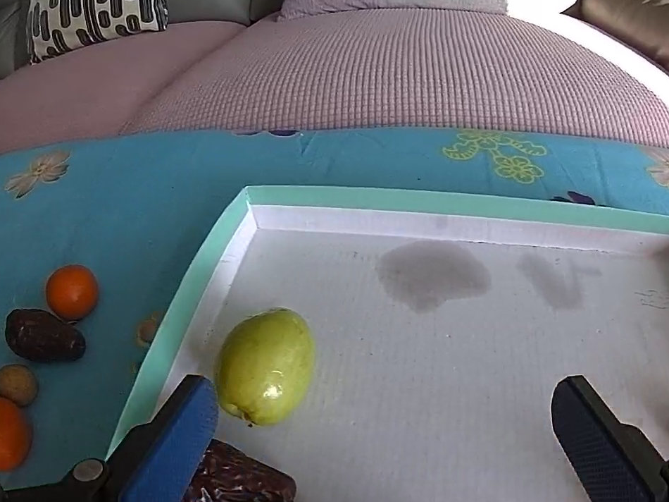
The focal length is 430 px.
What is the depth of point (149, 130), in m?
0.418
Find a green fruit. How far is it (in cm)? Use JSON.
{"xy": [264, 365], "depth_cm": 15.4}
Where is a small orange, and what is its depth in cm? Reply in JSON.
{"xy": [72, 285], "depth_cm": 20.7}
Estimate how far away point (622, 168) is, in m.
0.305
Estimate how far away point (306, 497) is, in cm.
15.0
